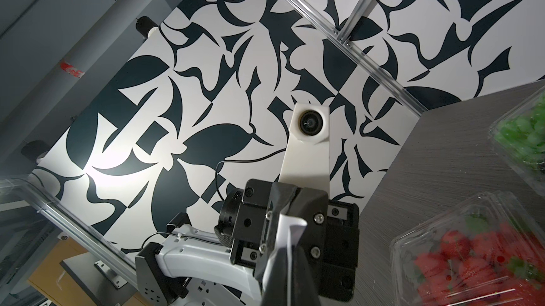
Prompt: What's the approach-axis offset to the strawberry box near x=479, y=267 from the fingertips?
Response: Roughly 11.4 cm ahead of the tips.

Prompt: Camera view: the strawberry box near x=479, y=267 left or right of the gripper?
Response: Looks like right.

